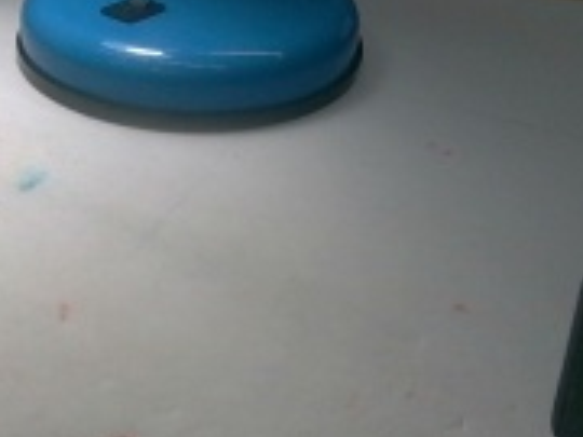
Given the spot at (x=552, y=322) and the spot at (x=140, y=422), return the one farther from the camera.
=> Looks like the spot at (x=552, y=322).
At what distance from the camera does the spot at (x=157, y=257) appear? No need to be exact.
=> 19 centimetres from the camera.
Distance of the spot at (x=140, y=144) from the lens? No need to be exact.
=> Around 24 centimetres.
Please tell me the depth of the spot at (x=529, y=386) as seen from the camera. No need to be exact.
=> Close to 17 centimetres.
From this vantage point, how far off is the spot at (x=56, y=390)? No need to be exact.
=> Somewhere near 15 centimetres.
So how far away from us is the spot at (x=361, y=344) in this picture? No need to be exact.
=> Roughly 17 centimetres.
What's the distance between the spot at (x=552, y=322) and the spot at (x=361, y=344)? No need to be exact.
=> Approximately 5 centimetres.
